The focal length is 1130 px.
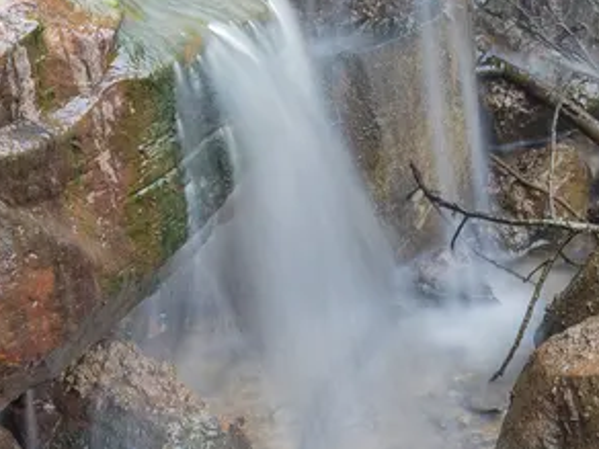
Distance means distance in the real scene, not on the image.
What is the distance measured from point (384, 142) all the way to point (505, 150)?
1135 millimetres

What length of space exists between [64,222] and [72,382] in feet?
3.95

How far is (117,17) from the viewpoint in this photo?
2676mm

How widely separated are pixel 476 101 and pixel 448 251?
2.80 feet

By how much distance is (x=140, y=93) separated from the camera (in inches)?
102

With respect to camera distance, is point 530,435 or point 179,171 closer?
point 179,171

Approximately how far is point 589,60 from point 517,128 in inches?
35.7

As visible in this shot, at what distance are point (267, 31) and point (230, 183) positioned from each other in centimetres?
46

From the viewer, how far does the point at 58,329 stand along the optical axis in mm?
2503

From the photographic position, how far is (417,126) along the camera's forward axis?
200 inches

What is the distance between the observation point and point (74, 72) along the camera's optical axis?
2498 mm

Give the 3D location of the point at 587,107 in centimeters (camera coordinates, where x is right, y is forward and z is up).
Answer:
(153, 589, 62)

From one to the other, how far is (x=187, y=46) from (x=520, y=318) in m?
2.62

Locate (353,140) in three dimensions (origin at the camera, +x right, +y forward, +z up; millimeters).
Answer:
(232, 4788, 358)

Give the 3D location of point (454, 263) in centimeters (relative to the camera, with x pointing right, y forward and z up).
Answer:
(72, 524, -18)

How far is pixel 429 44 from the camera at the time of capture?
16.6 feet

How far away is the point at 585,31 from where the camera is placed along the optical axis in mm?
6590

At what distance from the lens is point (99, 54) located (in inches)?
100

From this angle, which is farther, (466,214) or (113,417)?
(466,214)

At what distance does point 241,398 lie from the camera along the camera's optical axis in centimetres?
436

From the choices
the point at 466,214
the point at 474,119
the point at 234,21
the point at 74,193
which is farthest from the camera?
the point at 474,119

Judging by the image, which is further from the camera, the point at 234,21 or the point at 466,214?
the point at 466,214

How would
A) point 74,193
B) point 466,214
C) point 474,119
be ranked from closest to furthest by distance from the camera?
point 74,193 < point 466,214 < point 474,119
